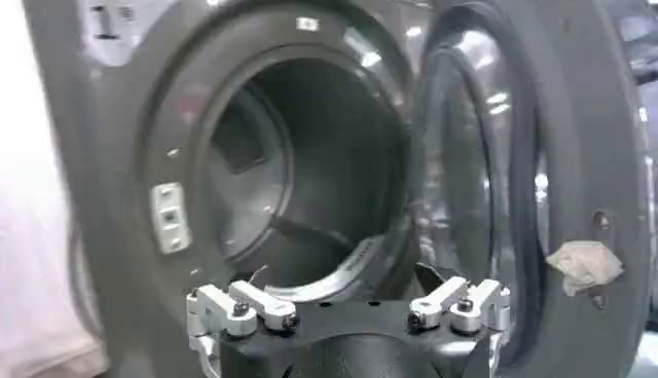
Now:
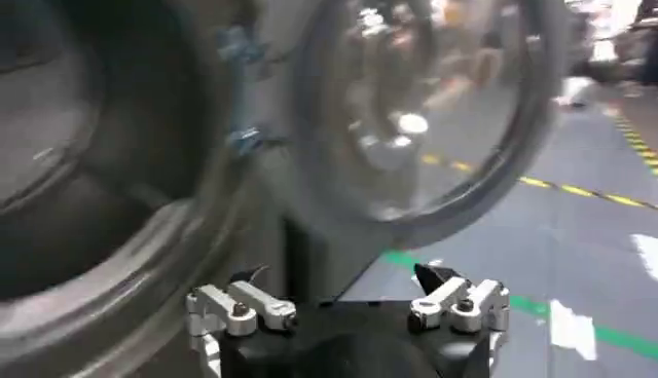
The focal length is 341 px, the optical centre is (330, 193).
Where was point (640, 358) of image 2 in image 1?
out of view
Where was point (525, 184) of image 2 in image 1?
out of view
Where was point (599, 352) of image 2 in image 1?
out of view
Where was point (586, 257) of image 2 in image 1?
out of view
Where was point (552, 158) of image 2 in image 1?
out of view
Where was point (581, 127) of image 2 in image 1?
out of view
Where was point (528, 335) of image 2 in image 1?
out of view
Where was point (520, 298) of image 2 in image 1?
out of view
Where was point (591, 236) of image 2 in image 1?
out of view
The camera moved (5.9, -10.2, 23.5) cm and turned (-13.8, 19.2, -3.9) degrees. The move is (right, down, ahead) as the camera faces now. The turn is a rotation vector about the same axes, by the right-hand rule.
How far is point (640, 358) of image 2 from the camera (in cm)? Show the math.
Match in image 1: out of view, so can't triangulate
Depth ≈ 77.6 cm
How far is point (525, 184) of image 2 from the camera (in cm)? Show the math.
Match in image 1: out of view, so can't triangulate
Depth ≈ 175.9 cm
